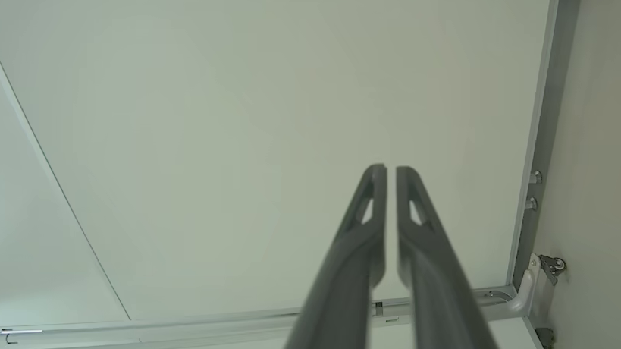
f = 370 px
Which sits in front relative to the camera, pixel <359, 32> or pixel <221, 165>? pixel <359, 32>
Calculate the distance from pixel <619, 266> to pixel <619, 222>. 8.9 cm
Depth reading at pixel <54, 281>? 116.6 cm
